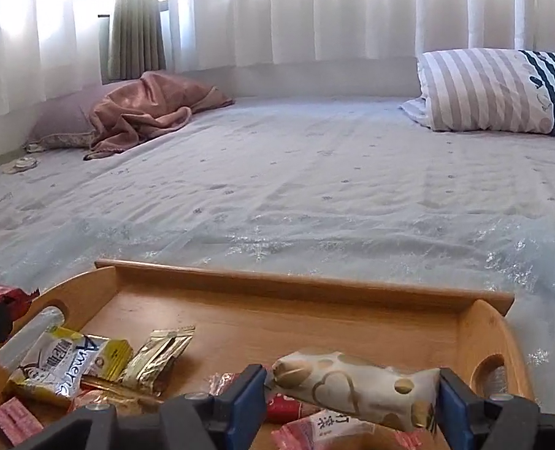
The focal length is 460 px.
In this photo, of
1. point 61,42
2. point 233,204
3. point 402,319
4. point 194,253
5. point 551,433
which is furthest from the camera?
point 61,42

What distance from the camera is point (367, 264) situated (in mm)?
421

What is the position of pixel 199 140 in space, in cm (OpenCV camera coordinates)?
(-18.5, -19.8, 105.7)

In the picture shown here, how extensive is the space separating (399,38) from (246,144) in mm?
821

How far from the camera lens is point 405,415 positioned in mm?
114

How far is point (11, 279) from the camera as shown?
0.428 metres

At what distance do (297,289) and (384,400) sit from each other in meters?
0.242

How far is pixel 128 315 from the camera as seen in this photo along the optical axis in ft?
1.197

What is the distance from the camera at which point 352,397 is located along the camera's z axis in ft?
0.399

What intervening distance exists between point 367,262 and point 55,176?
761mm

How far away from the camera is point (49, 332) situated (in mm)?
305

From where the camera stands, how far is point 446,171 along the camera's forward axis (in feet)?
2.354

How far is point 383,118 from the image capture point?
1.171 meters

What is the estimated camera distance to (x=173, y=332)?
318 millimetres

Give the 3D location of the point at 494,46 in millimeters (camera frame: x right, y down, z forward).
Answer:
(702, -621, 1337)

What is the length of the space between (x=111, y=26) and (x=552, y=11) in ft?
5.041

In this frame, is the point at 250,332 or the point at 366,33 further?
the point at 366,33

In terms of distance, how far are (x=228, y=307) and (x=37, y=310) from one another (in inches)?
6.37

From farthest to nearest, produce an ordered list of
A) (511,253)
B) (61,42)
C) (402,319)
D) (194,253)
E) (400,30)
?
(400,30)
(61,42)
(194,253)
(511,253)
(402,319)

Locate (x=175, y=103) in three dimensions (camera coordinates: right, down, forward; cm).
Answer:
(-33.2, -39.0, 141.2)

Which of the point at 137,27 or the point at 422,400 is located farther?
the point at 137,27

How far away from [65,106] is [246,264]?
109.4 cm
